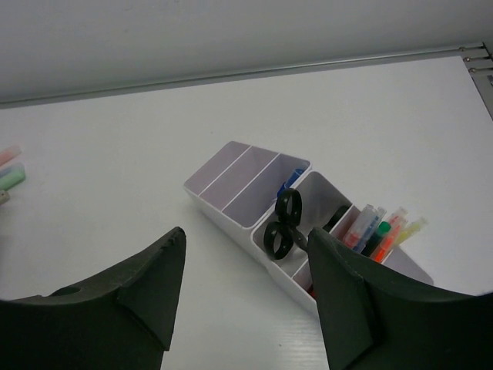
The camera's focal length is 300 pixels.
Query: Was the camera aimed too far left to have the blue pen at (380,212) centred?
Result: Yes
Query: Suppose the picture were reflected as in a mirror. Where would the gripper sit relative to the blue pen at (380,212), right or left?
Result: Right
